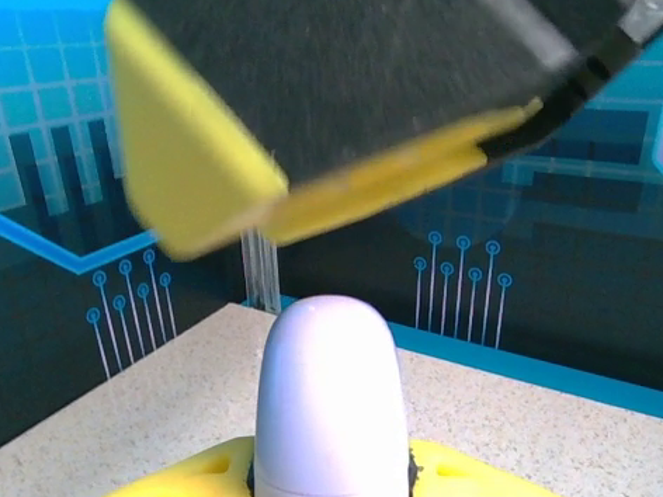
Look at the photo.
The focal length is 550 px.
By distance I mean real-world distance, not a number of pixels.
Point 606,417 and point 597,424 are 0.018 meters apart.
Between point 200,386 and point 371,96, the one more in the foreground is point 371,96.
Point 208,59 and point 63,284 differ in depth, and the closer of them is point 208,59.
The photo places point 597,424 at a depth of 0.544 meters.
Point 606,417 lies at roughly 0.555 meters from the camera.
